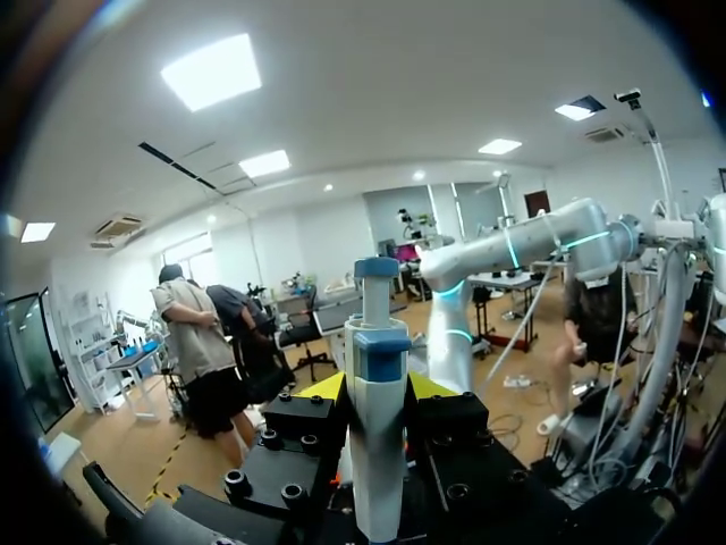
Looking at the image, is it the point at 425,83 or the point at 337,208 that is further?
the point at 337,208

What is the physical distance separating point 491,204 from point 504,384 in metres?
5.476

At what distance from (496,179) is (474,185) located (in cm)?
76.9

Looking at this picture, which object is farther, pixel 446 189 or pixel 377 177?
pixel 446 189

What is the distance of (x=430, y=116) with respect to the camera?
7.437 feet

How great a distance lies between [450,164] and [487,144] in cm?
88.4

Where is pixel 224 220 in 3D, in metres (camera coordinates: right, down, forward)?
(-3.089, -1.303, 4.127)

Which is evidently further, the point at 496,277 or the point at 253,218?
the point at 253,218

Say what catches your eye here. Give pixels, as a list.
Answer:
- pipette (378, 432)

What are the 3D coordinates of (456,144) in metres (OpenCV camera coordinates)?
(1.312, -2.237, 3.239)

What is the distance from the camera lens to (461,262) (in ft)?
1.822

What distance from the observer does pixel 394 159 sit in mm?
3710

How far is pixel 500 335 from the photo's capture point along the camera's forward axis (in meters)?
2.571

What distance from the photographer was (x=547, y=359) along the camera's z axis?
69.57 inches

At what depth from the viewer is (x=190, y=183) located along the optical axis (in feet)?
7.193

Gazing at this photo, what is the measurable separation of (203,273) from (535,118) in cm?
686.5

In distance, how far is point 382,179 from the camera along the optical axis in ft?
14.621

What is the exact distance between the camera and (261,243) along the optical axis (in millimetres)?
4784
